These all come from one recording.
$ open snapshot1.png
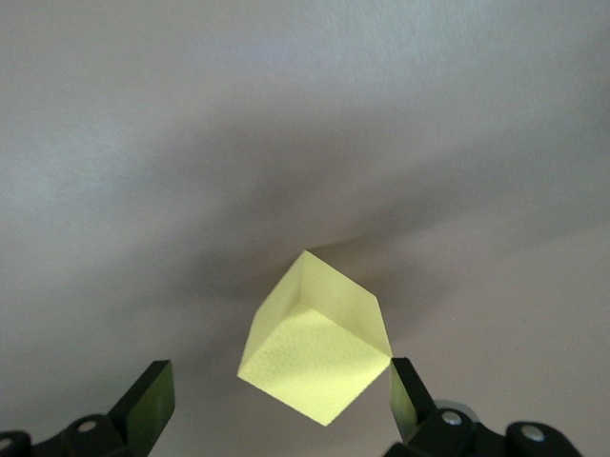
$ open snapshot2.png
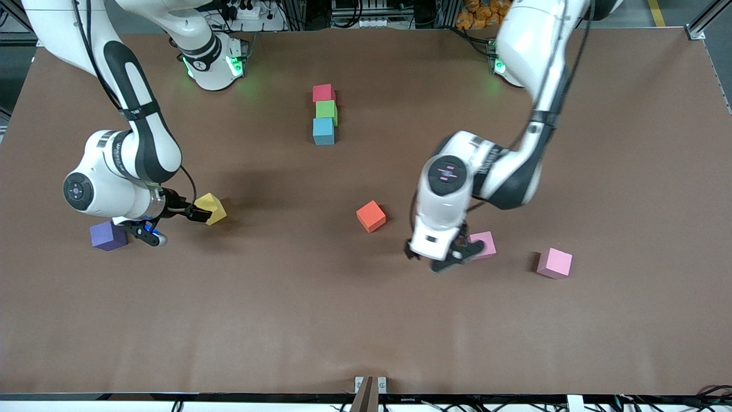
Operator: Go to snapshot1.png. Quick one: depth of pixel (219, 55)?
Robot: Depth: 19.8 cm.
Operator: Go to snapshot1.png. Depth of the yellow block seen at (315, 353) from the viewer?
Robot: 19.1 cm or so.
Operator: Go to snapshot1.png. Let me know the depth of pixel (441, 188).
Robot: Its depth is about 21.7 cm.
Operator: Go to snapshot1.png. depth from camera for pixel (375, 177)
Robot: Maybe 21.7 cm.
